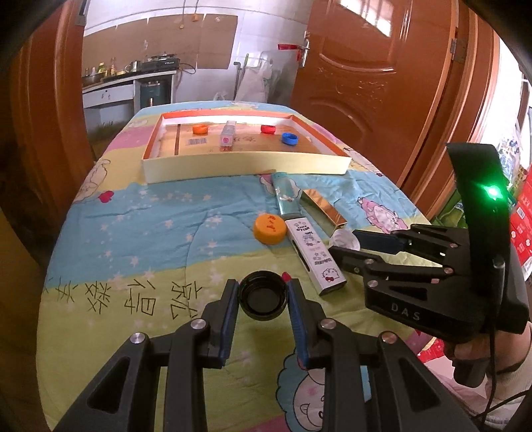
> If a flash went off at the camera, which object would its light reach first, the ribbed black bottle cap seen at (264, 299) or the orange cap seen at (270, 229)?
The ribbed black bottle cap
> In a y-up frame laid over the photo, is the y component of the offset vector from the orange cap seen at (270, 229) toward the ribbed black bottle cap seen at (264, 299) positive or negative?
Negative
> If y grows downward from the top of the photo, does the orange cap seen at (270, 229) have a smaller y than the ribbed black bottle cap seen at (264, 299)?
Yes
